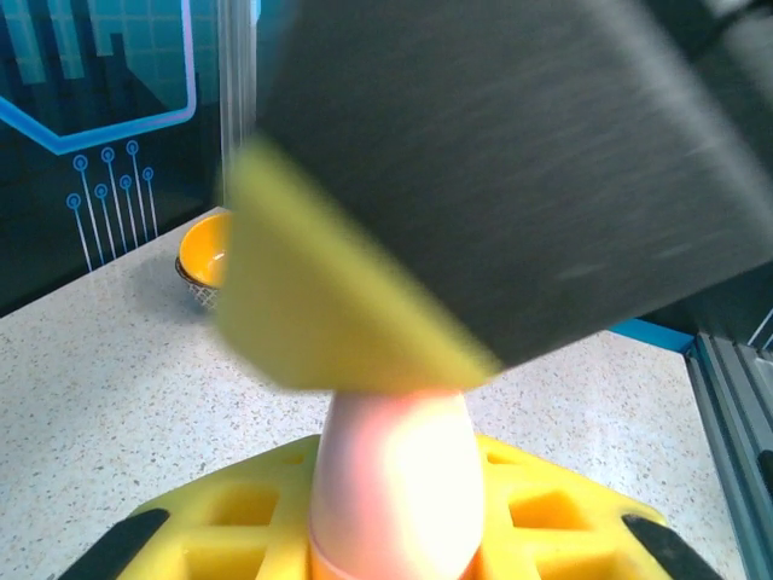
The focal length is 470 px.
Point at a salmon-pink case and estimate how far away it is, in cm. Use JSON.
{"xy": [393, 485], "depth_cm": 5.3}
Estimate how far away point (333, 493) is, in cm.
5.5
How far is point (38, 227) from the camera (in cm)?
48.9
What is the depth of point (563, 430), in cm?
45.5
